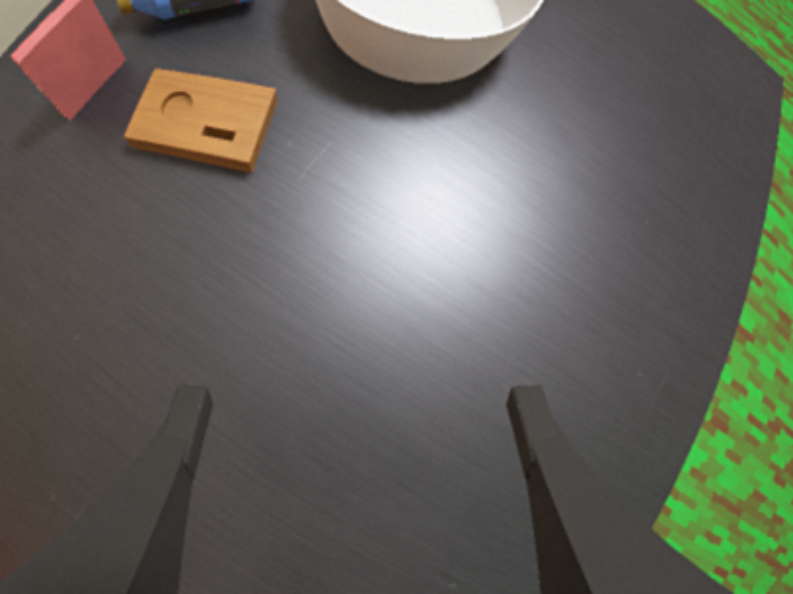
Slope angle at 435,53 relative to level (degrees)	83
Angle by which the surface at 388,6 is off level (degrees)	0
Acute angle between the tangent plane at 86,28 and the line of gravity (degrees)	0
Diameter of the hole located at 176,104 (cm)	3
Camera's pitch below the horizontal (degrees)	78
